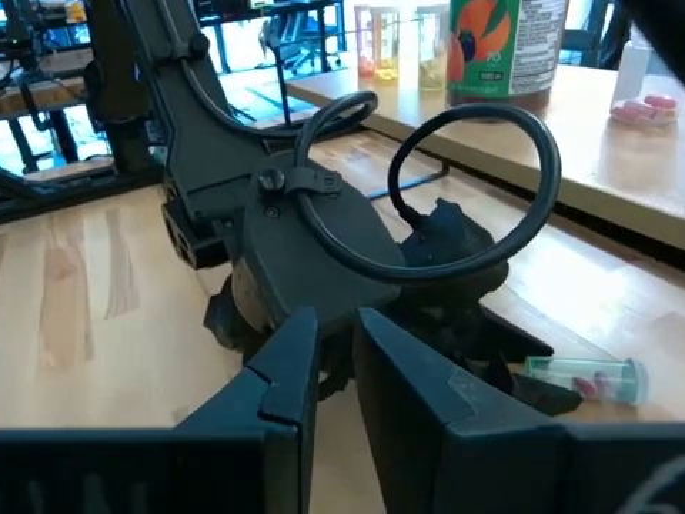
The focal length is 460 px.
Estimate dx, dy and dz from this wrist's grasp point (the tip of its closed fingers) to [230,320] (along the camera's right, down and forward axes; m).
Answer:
(-0.059, 0.016, 0.129)

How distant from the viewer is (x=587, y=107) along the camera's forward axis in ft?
0.997

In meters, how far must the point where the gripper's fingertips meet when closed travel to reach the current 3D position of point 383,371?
0.027

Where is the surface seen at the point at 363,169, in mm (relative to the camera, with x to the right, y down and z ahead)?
(26, -117, 619)

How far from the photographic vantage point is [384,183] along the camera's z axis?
0.574 meters

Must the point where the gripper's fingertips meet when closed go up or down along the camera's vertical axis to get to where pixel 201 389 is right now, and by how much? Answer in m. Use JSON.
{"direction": "down", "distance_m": 0.073}

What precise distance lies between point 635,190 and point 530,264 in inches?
8.61

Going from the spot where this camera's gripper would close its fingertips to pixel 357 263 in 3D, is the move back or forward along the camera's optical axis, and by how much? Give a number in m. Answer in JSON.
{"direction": "forward", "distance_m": 0.066}

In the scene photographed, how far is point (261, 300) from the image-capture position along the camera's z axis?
0.174 meters

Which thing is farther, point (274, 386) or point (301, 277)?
point (301, 277)

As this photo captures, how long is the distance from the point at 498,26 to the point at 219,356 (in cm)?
27.7

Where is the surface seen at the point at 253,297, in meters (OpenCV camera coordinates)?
(-0.036, 0.016, 0.181)

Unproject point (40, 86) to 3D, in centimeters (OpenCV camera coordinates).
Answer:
(-94.0, -53.3, 134.5)

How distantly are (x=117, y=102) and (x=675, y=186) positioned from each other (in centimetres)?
53.8

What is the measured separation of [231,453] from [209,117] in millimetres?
248

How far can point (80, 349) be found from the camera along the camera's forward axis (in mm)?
348

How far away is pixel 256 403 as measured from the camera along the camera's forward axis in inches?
2.46

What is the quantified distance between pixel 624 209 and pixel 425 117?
0.145 m

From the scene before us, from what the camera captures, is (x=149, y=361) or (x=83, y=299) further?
(x=83, y=299)

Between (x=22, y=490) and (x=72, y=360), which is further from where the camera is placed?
(x=72, y=360)

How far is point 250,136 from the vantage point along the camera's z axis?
0.824 ft

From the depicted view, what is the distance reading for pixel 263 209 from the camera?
0.614 feet

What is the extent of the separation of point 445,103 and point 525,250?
18.3 centimetres

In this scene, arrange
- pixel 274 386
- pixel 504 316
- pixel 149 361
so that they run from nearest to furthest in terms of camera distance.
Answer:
pixel 274 386 → pixel 149 361 → pixel 504 316

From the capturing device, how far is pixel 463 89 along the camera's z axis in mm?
289

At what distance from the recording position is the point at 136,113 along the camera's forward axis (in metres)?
0.556

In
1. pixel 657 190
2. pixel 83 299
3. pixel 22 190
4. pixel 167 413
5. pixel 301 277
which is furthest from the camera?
pixel 22 190
